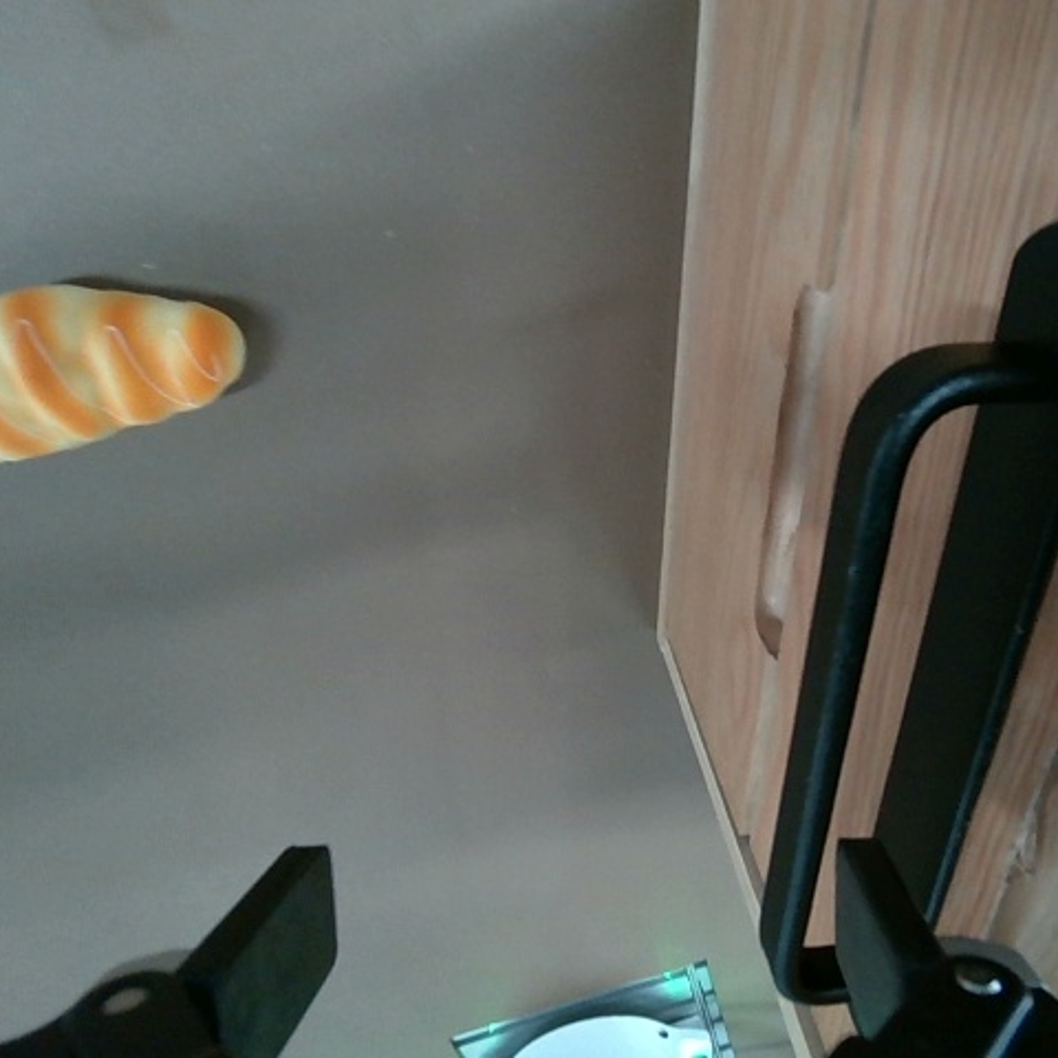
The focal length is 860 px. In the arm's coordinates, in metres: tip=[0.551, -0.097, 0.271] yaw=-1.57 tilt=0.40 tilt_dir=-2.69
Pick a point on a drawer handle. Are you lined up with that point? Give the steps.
Drawer handle: at (951, 607)
Spot straight below the gripper: (505, 367)
Gap right in the picture ≈ 0.082 m
Gap up in the picture ≈ 0.026 m (measured in the arm's xy plane; from this camera angle, the point appears below the landing spot)
Picture right, in the arm's axes = (cos(yaw), sin(yaw)) = (cos(-1.57), sin(-1.57)) = (0.001, -1.000)
Picture up, in the arm's axes = (-sin(yaw), cos(yaw)) = (1.000, 0.001)
Move = gap right × picture right + gap up × picture up = 0.082 × (0.001, -1.000) + 0.026 × (1.000, 0.001) = (0.026, -0.082) m
Goal = tip + move = (0.551, -0.097) + (0.026, -0.082) = (0.577, -0.179) m
Length of the move = √(0.026² + (-0.082)²) = 0.086 m
Lined up (within 0.02 m)? 0.086 ≥ 0.02, so no
